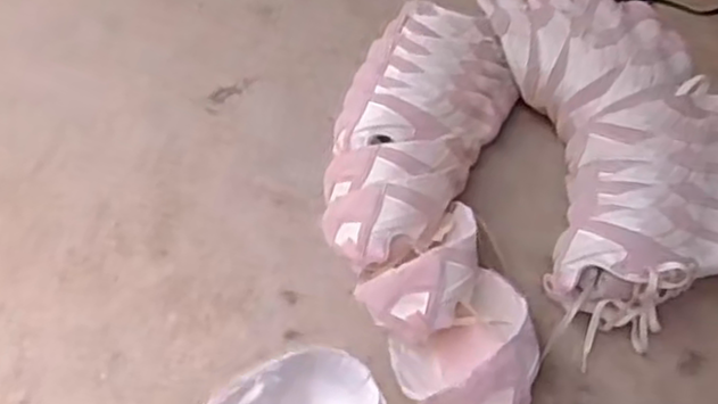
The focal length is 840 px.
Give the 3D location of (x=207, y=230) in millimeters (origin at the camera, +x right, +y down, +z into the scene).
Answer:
(-184, 36, 1047)

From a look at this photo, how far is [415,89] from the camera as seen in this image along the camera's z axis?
102.0 cm

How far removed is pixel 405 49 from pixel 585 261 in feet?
1.158

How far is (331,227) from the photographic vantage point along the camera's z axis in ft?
3.089

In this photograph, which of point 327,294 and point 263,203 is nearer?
point 327,294

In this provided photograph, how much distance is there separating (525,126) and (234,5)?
0.481 metres

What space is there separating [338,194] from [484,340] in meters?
0.231

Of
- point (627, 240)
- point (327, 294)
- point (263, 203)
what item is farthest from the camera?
point (263, 203)

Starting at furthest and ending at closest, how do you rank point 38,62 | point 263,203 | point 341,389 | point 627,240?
point 38,62 > point 263,203 > point 627,240 > point 341,389

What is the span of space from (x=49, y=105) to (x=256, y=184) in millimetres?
308

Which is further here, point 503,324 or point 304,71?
point 304,71

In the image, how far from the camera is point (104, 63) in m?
1.240

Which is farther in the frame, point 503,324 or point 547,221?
point 547,221

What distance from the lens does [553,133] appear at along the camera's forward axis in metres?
1.096

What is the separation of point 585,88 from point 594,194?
148 millimetres

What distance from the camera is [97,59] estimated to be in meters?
1.244

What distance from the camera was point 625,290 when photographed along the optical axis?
2.951 ft

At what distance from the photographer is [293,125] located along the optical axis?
119.2 centimetres

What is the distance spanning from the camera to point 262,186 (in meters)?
1.125

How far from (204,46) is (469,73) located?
422 mm

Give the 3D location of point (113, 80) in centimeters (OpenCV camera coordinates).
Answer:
(-34.2, -16.9, 122.2)

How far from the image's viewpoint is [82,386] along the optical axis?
944mm

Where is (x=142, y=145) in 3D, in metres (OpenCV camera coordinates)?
(-0.283, -0.073, 1.139)
